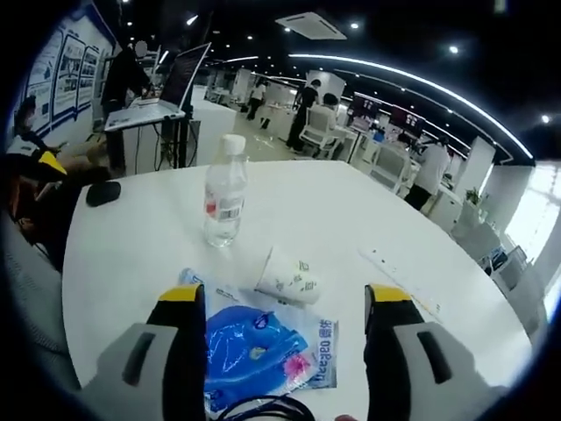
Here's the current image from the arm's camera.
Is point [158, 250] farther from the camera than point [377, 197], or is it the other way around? Point [377, 197]
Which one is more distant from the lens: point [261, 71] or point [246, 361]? Point [261, 71]
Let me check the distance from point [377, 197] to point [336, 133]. ~2.472 meters
